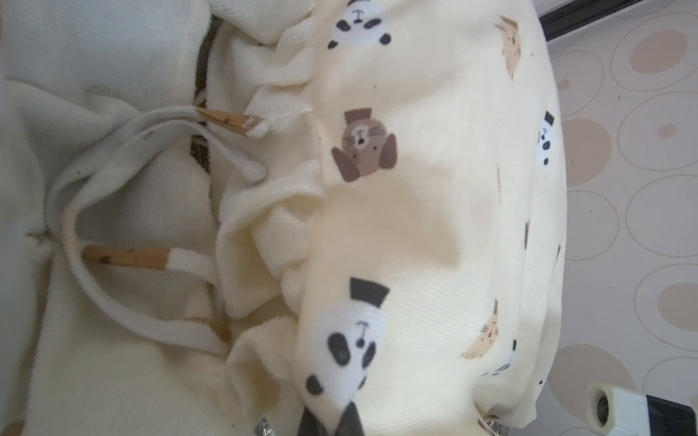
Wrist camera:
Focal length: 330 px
**Question:** Please report how much more distance separates the camera from the spot at (x=670, y=321) than from the spot at (x=61, y=239). Answer in millimeters.
**Answer:** Around 355 millimetres

**Question:** Pick the nearer of the spot at (x=685, y=398) and the spot at (x=644, y=93).
**Answer:** The spot at (x=685, y=398)

**Question:** The spot at (x=453, y=372) — depth (millimeters)?
**Answer:** Around 131 millimetres

**Question:** I'm trying to tell which is farther from the camera, the spot at (x=638, y=210) or the spot at (x=206, y=64).
**Answer:** The spot at (x=638, y=210)

**Question:** Find the distance between the spot at (x=61, y=239) and the spot at (x=453, y=372). Answer in millimeters.
**Answer:** Around 154 millimetres

**Question:** Please compute the straight-line distance between the spot at (x=685, y=398) and the spot at (x=638, y=210). Answer in millimeters.
**Answer:** Around 236 millimetres

